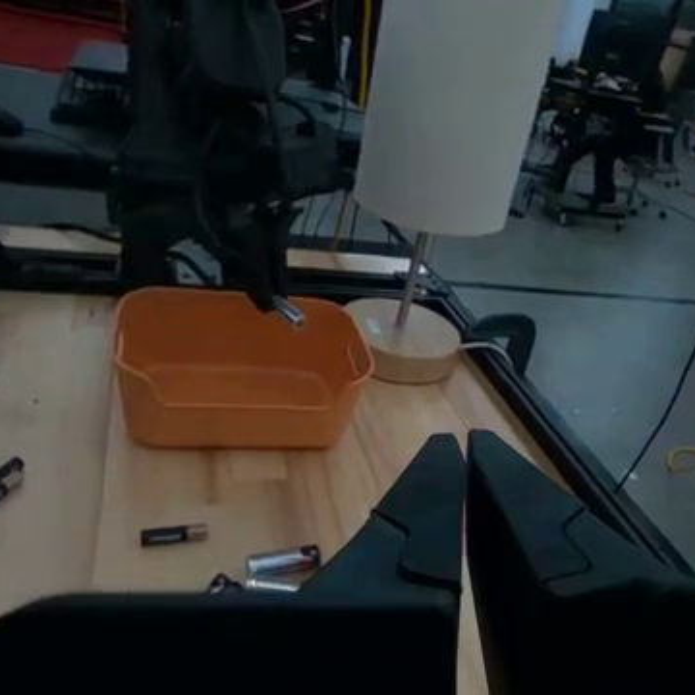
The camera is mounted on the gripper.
Q: hmm, the silver battery near <292, 560>... left of my hand or right?
A: left
Q: To have my jaws aim straight at the silver battery near <292, 560>, which way in my camera view: up or down?
A: down
Q: Along the approach direction, how far is the silver battery near <292, 560> past the fingertips? Report lengths in cm. Just the number.
A: 24.6
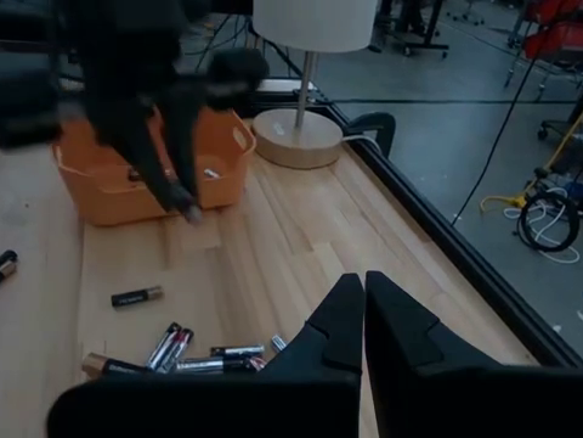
Q: hmm, the orange tray near <114, 201>... left of my hand or right?
A: left
Q: Along the approach direction, how far is the orange tray near <114, 201> past the fingertips? Report lengths in cm. Just the number.
A: 28.0
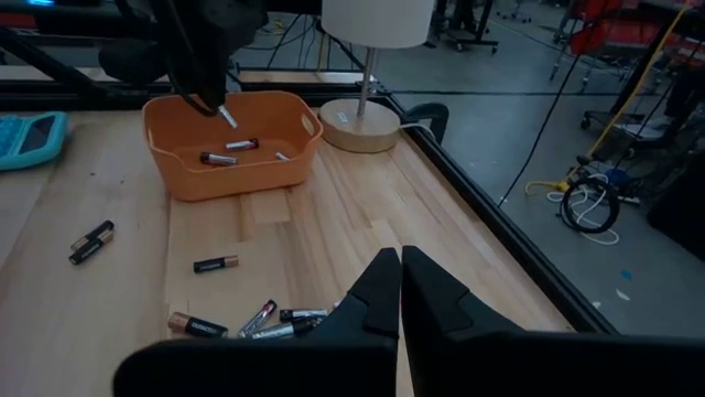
Q: hmm, the battery near <184, 324>... left of my hand or right?
A: left
Q: Along the approach direction, how far is the battery near <184, 324> past the fingertips? Report lengths in cm. Just the number.
A: 14.7
